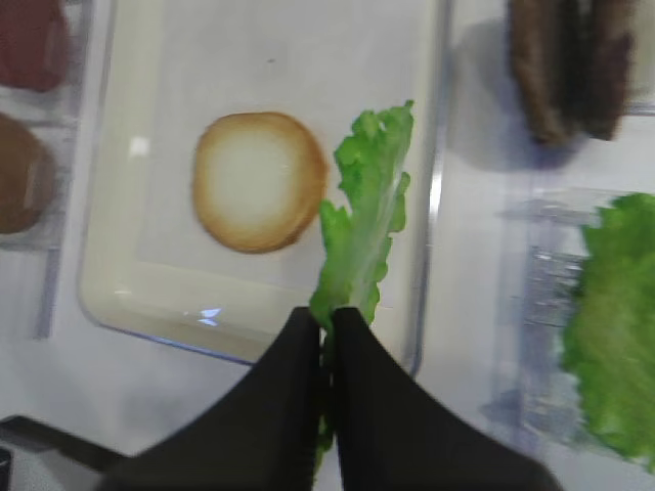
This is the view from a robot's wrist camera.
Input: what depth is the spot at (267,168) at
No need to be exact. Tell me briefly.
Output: That's 317 mm.
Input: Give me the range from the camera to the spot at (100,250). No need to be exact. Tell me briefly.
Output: I'd estimate 372 mm.
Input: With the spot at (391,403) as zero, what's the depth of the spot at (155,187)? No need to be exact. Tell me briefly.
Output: I'd say 295 mm.
